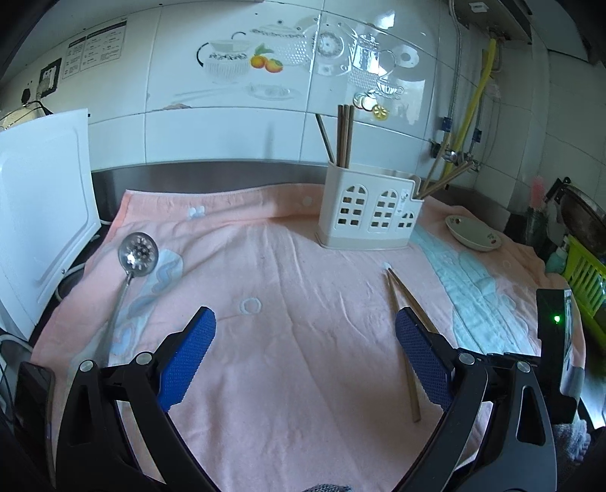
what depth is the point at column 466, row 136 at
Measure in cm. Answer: 51.2 cm
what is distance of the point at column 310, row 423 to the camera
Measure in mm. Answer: 155 mm
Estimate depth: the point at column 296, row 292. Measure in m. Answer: 0.300 m
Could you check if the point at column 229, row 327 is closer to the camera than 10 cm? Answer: no
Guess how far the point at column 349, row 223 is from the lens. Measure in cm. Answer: 38.9 cm
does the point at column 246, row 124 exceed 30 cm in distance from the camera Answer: yes
